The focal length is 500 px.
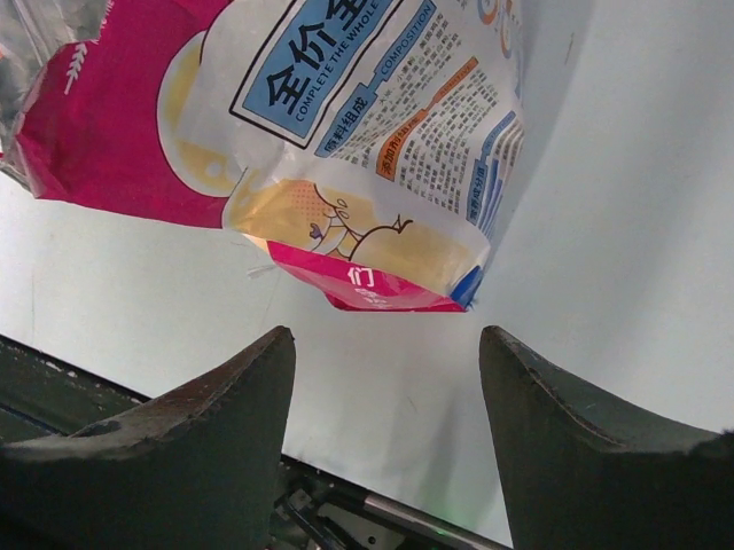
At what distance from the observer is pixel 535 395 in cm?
9.0

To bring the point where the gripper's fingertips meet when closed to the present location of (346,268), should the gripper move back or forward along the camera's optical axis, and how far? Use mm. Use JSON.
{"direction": "forward", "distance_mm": 140}

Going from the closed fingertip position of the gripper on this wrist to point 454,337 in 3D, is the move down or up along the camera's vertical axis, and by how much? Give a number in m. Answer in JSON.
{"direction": "down", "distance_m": 0.032}

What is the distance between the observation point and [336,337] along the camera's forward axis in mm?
422

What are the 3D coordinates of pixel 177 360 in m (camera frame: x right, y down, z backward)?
(-0.175, 0.079, -0.462)

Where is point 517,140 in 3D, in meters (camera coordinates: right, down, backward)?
(0.089, -0.079, -0.286)

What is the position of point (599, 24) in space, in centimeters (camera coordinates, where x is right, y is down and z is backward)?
(18.3, -19.7, -37.7)

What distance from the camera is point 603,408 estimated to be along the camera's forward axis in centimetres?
8.2

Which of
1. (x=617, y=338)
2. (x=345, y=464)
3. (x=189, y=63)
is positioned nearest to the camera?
(x=189, y=63)

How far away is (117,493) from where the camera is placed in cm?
5.5

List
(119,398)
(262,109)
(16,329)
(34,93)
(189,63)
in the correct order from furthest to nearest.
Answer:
(16,329)
(119,398)
(262,109)
(189,63)
(34,93)

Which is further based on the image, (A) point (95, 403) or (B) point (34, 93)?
(A) point (95, 403)

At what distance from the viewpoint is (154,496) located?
0.063m

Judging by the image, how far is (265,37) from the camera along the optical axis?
0.149m

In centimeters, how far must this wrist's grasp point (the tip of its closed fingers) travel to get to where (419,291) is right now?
12.7

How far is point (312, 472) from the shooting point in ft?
1.380

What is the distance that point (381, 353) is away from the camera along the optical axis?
41.0 cm

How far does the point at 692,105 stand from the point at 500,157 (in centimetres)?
19.3

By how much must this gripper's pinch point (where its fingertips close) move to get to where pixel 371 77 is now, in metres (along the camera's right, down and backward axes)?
(-0.004, -0.091, -0.032)

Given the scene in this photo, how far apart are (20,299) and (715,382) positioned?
0.631m

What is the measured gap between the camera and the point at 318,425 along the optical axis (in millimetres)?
422

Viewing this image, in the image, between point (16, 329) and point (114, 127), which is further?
point (16, 329)

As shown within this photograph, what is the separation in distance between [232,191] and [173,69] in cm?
4.6

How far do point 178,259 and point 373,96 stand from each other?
1.101ft

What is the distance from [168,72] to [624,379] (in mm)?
358

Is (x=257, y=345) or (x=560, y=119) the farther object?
(x=560, y=119)

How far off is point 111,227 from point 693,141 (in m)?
0.512
